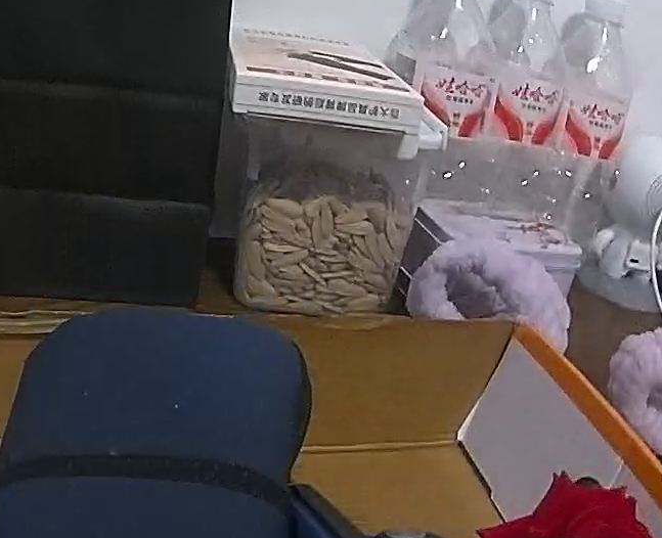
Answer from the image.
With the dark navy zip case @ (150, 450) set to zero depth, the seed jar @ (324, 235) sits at 30.5 centimeters.
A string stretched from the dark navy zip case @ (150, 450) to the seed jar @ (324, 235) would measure 31.1 centimeters.
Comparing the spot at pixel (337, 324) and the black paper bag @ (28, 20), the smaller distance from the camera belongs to the spot at pixel (337, 324).
